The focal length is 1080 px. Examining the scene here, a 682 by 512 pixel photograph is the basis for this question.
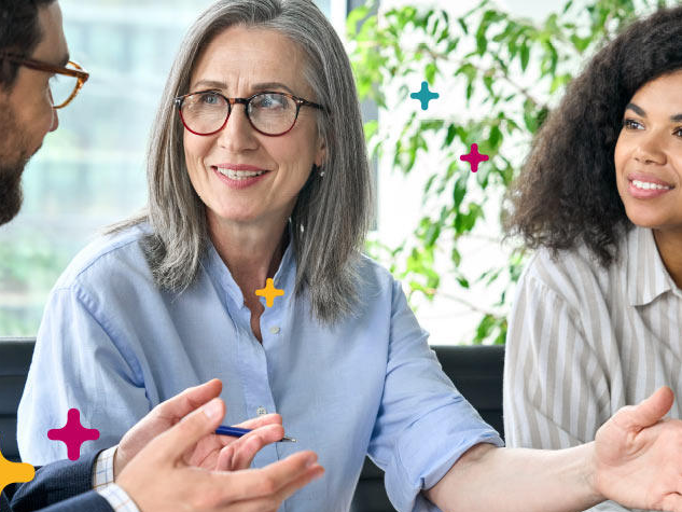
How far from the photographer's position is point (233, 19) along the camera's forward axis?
1.67 m

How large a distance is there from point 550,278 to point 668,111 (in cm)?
37

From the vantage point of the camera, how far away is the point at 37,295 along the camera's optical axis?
11.6 ft

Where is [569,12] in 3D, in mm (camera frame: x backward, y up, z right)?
(-3575, 806, 756)

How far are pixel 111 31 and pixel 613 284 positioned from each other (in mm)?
2131

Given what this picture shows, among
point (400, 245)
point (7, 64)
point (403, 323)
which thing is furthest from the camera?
point (400, 245)

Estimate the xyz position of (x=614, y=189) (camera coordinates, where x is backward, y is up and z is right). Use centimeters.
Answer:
(-209, 13, 53)

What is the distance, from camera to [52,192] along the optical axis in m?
3.52

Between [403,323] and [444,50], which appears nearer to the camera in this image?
[403,323]

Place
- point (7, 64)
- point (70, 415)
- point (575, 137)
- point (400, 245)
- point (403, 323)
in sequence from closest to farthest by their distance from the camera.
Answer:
1. point (7, 64)
2. point (70, 415)
3. point (403, 323)
4. point (575, 137)
5. point (400, 245)

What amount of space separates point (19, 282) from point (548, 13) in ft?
6.41

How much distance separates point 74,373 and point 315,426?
1.25 feet

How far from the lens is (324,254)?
5.81ft

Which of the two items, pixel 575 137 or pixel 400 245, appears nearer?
pixel 575 137

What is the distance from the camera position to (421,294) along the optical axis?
10.9 ft

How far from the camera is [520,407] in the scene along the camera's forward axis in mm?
1836

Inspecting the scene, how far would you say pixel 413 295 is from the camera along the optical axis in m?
3.27

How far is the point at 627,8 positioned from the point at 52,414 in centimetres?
213

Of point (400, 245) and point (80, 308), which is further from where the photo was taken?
point (400, 245)

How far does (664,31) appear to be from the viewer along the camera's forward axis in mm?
2010

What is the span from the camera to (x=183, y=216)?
1.67 m

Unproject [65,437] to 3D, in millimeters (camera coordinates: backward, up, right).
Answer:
(-1445, -241, -367)

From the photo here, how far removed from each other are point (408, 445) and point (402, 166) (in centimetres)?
158
